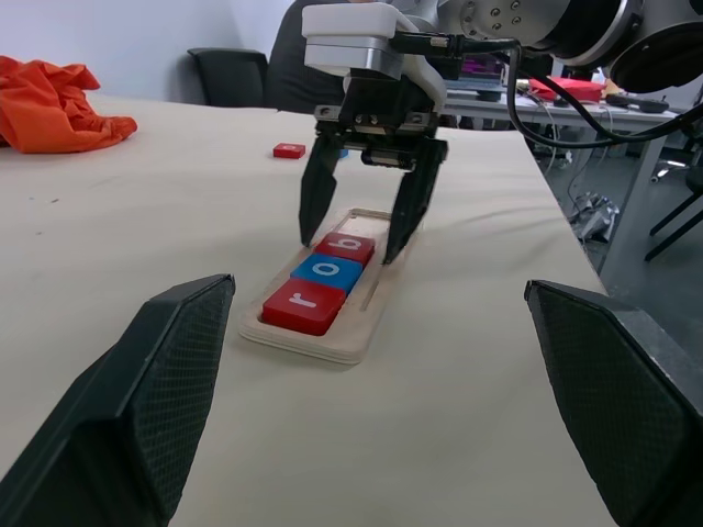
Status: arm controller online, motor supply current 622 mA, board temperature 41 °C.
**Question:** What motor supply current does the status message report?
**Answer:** The motor supply current is 622 mA.

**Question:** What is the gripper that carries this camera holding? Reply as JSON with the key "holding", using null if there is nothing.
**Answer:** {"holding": null}

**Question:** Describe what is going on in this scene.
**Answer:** A robot arm with a black two-fingered gripper is reaching down to a pale table, over a wooden tray of red and blue lettered tiles. An orange cloth and another red tile are also on the table, and there are chairs and a cluttered desk in the background. The dark jaws of the gripper carrying the camera show at the lower left and right.

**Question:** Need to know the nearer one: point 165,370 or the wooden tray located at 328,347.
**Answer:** Closer: point 165,370

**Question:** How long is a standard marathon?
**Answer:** About 42.2 kilometres

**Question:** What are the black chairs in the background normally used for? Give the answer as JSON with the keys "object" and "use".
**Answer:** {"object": "chair", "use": "sitting on"}

